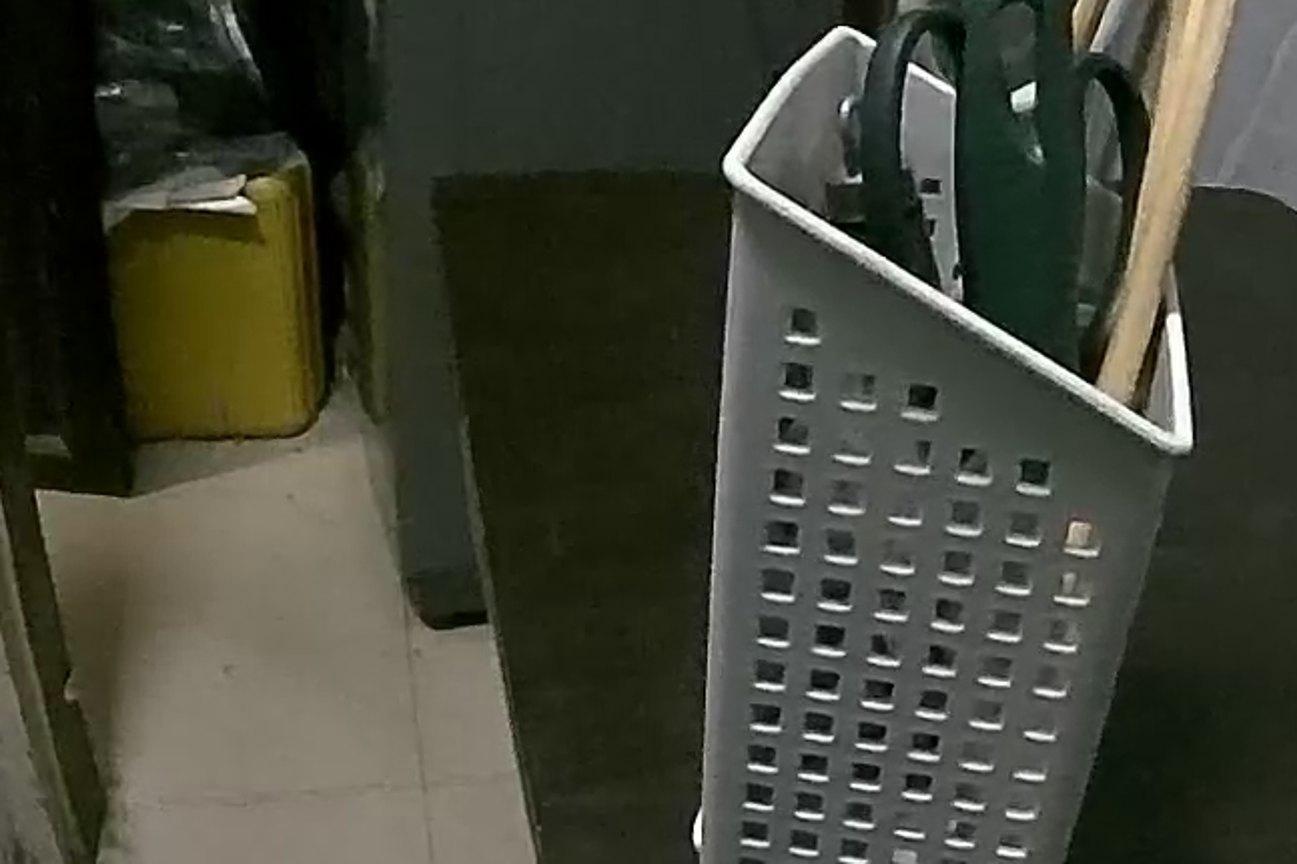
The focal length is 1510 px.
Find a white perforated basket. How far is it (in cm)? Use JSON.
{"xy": [937, 512], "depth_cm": 25.3}
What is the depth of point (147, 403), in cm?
180.1
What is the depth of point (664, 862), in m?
0.353
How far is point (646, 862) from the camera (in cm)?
35.2
